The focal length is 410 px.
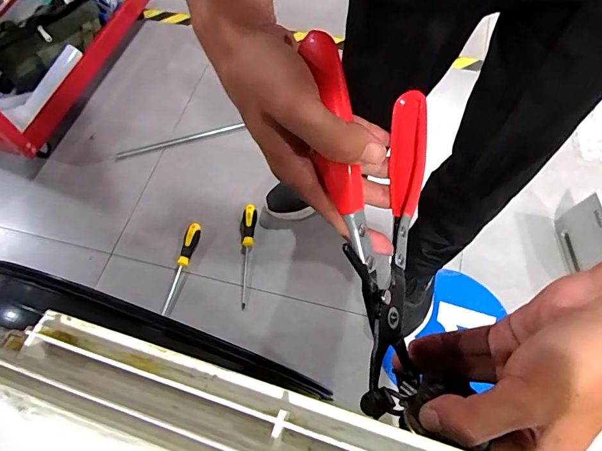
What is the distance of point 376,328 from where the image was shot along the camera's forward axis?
0.770 ft

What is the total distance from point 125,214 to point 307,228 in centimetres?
46.1

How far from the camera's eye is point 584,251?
2.928 feet

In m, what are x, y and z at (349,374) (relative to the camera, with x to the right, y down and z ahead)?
(0.097, 0.296, 0.816)

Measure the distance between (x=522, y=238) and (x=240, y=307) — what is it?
69.6 centimetres

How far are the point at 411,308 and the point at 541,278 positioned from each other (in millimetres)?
338

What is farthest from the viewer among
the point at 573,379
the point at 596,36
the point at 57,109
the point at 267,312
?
the point at 57,109

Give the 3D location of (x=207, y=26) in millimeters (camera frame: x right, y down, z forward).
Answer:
(-48, -102, 213)

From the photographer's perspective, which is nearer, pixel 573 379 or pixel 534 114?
pixel 573 379

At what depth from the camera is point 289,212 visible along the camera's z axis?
1.028 m

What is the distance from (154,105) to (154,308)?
2.369ft

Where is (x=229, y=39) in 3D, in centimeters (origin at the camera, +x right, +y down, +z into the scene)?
(-3.6, -9.4, 20.9)

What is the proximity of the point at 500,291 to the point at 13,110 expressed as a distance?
130.8cm

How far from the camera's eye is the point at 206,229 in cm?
102.3

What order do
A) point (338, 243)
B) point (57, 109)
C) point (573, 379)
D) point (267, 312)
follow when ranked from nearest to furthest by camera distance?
1. point (573, 379)
2. point (267, 312)
3. point (338, 243)
4. point (57, 109)

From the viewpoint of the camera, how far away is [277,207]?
103.2 cm

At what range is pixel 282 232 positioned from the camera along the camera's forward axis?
40.19 inches

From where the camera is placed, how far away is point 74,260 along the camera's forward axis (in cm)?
94.3

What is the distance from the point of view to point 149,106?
4.402 feet

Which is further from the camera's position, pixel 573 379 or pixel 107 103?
pixel 107 103

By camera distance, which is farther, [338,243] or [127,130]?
[127,130]

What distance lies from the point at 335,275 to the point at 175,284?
0.362 meters

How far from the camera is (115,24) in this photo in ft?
4.562
